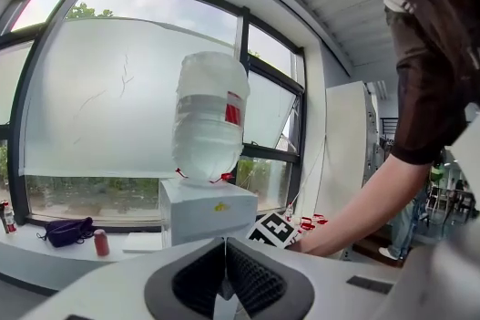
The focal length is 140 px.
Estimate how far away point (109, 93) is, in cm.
70.0
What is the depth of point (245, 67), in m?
1.012
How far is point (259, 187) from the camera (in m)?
1.414
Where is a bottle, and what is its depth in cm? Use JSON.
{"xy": [214, 88], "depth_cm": 38.7}
